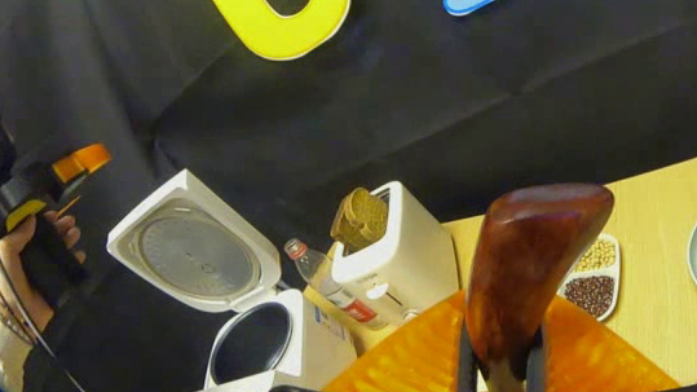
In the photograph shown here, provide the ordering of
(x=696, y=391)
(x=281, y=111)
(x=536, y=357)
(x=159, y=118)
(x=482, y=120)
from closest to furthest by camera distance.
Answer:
(x=696, y=391) < (x=536, y=357) < (x=482, y=120) < (x=281, y=111) < (x=159, y=118)

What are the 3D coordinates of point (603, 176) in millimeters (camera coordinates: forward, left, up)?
(685, -477, 28)

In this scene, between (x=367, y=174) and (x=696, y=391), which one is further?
(x=367, y=174)

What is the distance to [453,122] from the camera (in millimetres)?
747

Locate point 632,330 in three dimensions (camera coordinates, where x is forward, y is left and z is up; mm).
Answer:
(379, -302, -196)

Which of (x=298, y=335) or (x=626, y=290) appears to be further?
(x=298, y=335)

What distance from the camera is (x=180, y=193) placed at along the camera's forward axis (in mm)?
547

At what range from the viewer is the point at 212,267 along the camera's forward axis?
633 millimetres

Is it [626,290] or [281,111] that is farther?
[281,111]

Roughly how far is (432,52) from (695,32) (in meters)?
0.45

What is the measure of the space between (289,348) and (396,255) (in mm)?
210

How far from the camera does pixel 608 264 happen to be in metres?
0.46

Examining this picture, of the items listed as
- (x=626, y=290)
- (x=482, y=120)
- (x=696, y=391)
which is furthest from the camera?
(x=482, y=120)

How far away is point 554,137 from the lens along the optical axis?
0.68m

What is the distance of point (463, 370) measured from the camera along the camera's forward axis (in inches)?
3.87

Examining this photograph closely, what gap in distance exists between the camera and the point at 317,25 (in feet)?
2.32

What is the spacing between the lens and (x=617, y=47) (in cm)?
51.6

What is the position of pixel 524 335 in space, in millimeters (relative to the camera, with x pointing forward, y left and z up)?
(97, -42, -43)

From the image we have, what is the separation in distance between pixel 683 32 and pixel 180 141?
115.3 centimetres

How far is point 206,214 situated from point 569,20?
25.19 inches

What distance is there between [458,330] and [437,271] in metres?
0.52

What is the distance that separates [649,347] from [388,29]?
2.221ft

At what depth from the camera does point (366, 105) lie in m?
0.80
